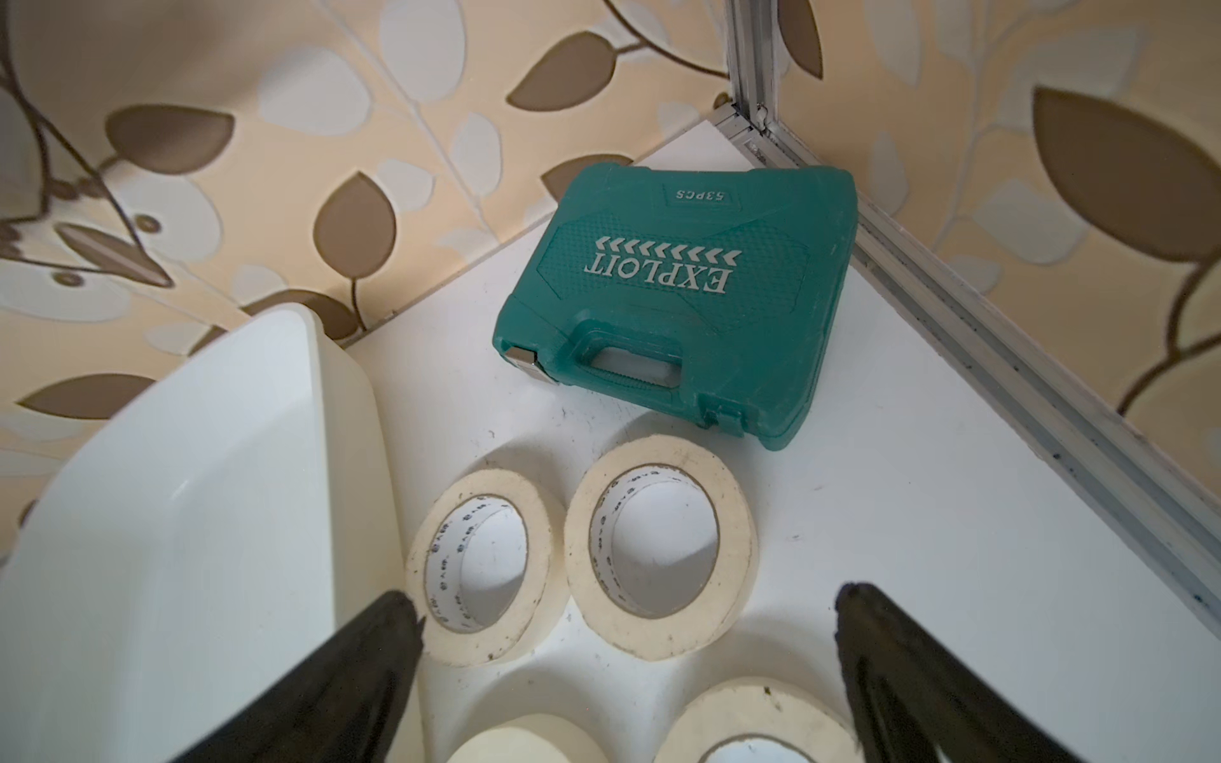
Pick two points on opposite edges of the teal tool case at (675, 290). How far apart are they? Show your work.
Physical size ≈ 17.8 cm
Edges: (640, 404), (713, 172)
Apparent size = √((713 - 640)² + (404 - 172)²) = 243 px
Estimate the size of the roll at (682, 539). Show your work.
Physical size ≈ 11.4 cm
Edges: (568, 576), (752, 517)
Apparent size = √((752 - 568)² + (576 - 517)²) = 193 px
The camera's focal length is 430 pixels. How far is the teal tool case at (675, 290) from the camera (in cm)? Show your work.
Depth = focal length × physical size / apparent size = 430 × 17.8 / 243 = 31.5 cm
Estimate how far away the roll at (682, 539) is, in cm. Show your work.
Depth = focal length × physical size / apparent size = 430 × 11.4 / 193 = 25.4 cm
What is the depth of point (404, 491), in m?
0.372
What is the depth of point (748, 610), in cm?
25.1
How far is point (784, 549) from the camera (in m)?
0.258
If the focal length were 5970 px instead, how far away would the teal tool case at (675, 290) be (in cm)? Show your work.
Depth = focal length × physical size / apparent size = 5970 × 17.8 / 243 = 437.3 cm
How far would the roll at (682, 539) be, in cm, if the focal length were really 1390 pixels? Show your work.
Depth = focal length × physical size / apparent size = 1390 × 11.4 / 193 = 82.1 cm
